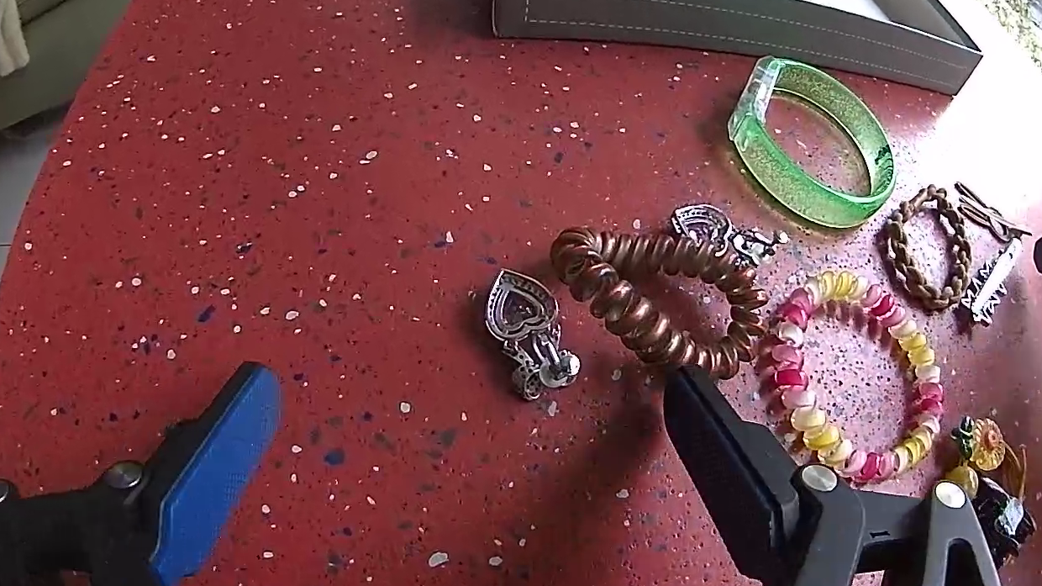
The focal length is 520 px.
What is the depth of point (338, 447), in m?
0.113
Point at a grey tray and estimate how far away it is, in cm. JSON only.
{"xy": [716, 21], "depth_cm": 18.1}
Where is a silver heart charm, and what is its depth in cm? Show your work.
Pixel: (524, 319)
Edges: (500, 271), (556, 388)
Size in pixels = √((556 - 500)² + (388 - 271)²) = 130 px
Actual size ≈ 3.3 cm
Depth = focal length · actual size / size in pixels = 520 · 3.3 / 130 = 13.2 cm
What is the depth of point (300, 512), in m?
0.104
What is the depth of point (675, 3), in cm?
17.6
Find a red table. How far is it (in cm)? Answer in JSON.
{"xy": [296, 122], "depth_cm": 17.2}
